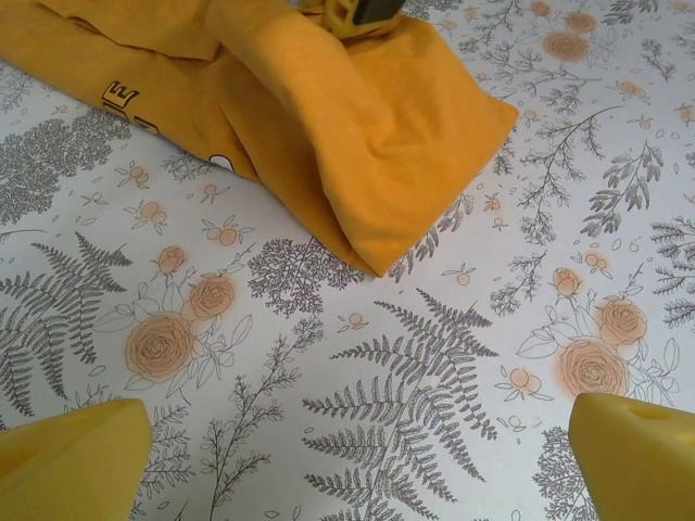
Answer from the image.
Pixel x=106, y=150 appears at a camera distance of 31.5 cm.
The photo places pixel x=153, y=486 at a depth of 21.3 cm.
The scene depth at pixel x=397, y=426 is 22.7 cm.
Between pixel x=533, y=475 and pixel x=160, y=305, the object deeper in the scene is pixel x=160, y=305.
Measured from the camera, pixel x=177, y=435 is 22.5 cm away.
From the viewpoint of this photo, pixel x=355, y=193 is 22.7 cm away.
